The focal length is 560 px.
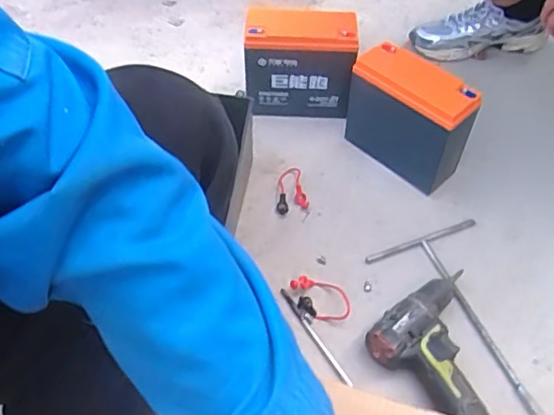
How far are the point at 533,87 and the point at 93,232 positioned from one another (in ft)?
3.71

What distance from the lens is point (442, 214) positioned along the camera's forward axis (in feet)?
2.90

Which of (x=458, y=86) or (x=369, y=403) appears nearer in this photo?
(x=369, y=403)

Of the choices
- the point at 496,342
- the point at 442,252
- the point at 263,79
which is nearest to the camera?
the point at 496,342

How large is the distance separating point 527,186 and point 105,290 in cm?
79.5

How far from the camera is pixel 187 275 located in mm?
307

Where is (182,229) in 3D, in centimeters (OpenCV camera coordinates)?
(-5.2, 1.2, 31.4)

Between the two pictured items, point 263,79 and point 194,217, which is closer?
point 194,217

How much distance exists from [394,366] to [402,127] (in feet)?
1.22

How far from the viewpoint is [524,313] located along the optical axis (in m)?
0.78

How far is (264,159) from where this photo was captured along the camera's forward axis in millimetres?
945

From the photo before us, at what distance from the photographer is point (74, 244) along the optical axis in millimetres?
296

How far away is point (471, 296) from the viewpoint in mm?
789

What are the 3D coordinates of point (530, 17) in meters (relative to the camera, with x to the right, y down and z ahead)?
(0.505, -0.378, 1.096)

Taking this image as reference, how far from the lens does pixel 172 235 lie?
0.31m

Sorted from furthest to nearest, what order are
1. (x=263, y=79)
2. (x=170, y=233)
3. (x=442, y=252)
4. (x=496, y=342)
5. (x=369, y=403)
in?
(x=263, y=79) > (x=442, y=252) > (x=496, y=342) > (x=369, y=403) > (x=170, y=233)

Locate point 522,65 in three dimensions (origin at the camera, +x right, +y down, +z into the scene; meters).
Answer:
(0.524, -0.305, 1.180)

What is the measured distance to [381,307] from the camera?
77.2cm

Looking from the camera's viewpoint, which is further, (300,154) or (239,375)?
(300,154)

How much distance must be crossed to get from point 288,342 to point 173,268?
8.9 cm

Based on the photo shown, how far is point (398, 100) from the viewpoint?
0.84 meters

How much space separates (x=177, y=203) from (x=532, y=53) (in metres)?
1.09

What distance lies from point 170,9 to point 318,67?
0.47 metres
